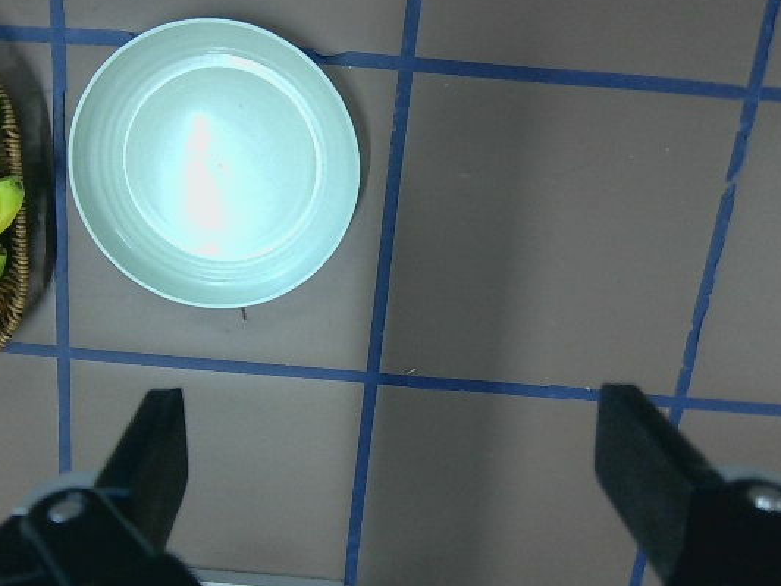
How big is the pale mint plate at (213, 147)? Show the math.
Physical span ≈ 19.5 cm
Edges: (109, 59), (318, 268)
Span in the image = √((318 − 109)² + (268 − 59)²) = 296 px
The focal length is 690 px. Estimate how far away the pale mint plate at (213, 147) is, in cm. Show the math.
Distance = focal length × physical span / span in the image = 690 × 19.5 / 296 = 45.5 cm
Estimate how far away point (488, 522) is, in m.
0.561
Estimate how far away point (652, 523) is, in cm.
11.9
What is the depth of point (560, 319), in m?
0.514
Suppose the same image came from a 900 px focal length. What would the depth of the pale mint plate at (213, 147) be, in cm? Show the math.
Distance = focal length × physical span / span in the image = 900 × 19.5 / 296 = 59.3 cm
